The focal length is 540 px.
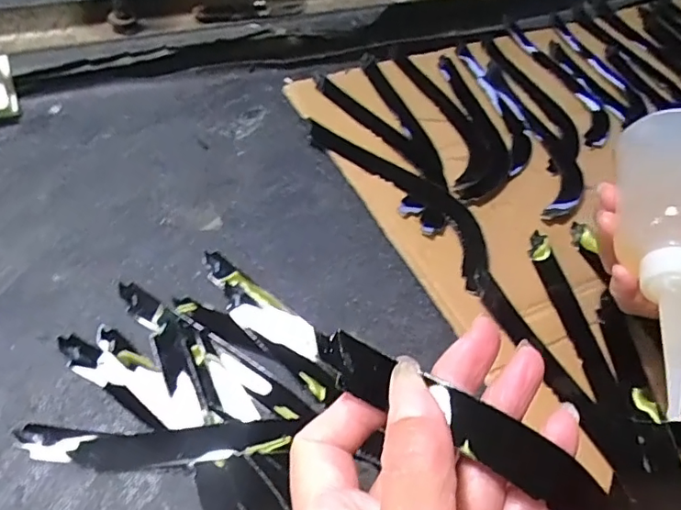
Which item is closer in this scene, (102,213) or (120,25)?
(102,213)

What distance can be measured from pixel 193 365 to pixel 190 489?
0.224ft

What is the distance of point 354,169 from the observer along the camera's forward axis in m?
0.434

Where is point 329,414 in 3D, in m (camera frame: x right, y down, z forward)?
(-0.004, 0.054, 0.182)

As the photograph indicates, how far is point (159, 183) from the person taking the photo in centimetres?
42.0

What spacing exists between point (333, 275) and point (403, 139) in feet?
0.501

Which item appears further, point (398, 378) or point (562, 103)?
point (562, 103)

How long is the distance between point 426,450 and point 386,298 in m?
0.216

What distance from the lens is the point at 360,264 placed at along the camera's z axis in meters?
0.381

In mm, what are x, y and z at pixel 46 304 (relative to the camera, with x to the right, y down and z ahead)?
(-191, 32, 347)

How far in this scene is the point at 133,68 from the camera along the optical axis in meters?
0.523

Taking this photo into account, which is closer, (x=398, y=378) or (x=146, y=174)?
(x=398, y=378)

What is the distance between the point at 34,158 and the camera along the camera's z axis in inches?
16.86

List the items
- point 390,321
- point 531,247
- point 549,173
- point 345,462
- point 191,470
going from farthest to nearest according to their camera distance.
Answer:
point 549,173
point 531,247
point 390,321
point 191,470
point 345,462

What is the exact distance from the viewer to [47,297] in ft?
1.149

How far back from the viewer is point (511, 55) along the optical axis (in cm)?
57.3

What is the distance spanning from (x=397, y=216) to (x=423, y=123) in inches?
4.79

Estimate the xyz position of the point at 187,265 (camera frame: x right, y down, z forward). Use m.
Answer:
(-0.106, 0.007, 0.372)

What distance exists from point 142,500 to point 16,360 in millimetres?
117

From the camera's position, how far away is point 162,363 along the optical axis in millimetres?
316

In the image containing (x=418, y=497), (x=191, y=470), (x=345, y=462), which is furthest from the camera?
(x=191, y=470)

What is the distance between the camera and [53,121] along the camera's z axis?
1.502ft

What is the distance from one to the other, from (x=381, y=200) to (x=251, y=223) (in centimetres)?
10.1
